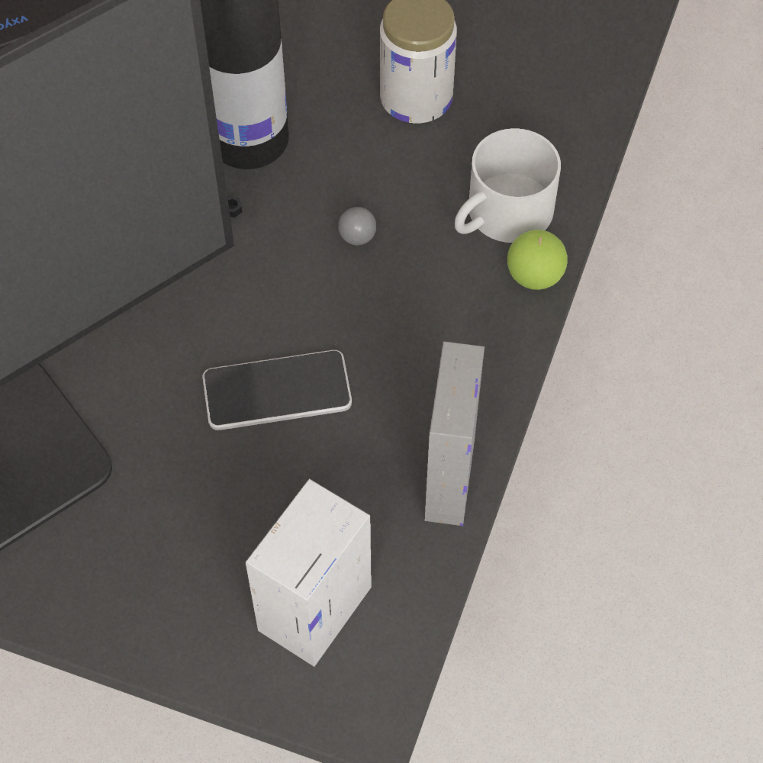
- I'd like the distance from the camera to point [125, 172]. No need to be exact. Tell me briefly.
- Around 4 feet.
- I'd like the distance from the camera to the ball at [357, 226]. No need to be exact. Tell me briefly.
- Around 5 feet.
- I'd like the distance from the camera to the nut at [236, 203]. No need to be exact. Tell me briefly.
- Around 6 feet.
- I'd like the distance from the camera to point [168, 517]. No need to be exact. Tell me briefly.
- Around 5 feet.
